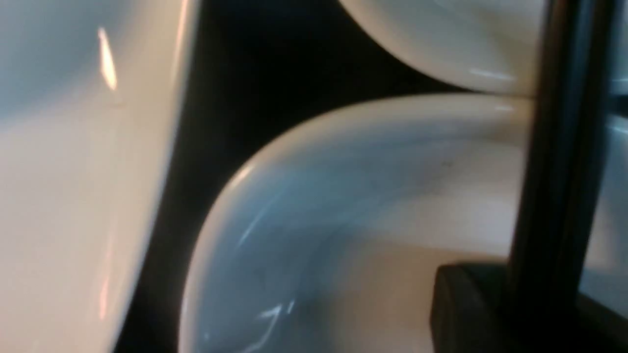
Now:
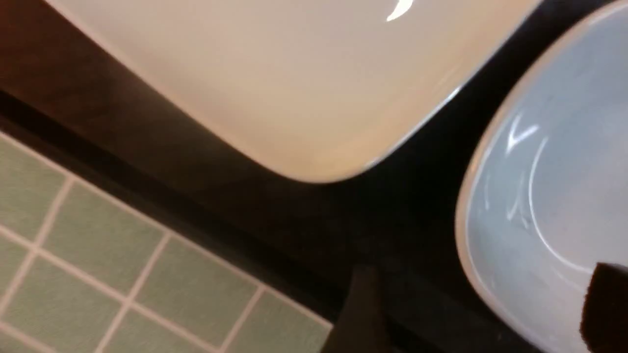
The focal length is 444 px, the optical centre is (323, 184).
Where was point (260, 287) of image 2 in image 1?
out of view
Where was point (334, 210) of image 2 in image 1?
out of view
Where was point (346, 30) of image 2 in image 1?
out of view
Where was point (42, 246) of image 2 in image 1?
out of view
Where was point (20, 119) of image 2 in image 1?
out of view
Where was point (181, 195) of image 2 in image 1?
out of view
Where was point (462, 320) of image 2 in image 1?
out of view
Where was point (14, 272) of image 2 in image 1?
out of view
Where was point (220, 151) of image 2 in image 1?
out of view
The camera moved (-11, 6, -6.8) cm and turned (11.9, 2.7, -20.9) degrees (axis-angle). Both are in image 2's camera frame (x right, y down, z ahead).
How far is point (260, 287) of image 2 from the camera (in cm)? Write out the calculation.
Match in image 1: out of view, so can't triangulate
Depth by eye ≈ 20.2 cm
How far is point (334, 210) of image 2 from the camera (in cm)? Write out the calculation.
Match in image 1: out of view, so can't triangulate
Depth by eye ≈ 19.4 cm
